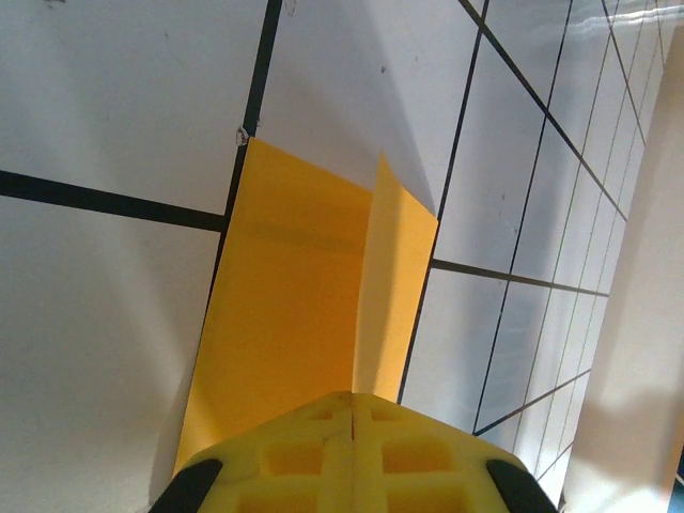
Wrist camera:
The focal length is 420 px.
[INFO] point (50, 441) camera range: 0.080 m.
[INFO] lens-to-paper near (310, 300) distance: 0.126 m.
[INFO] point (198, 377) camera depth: 0.103 m.
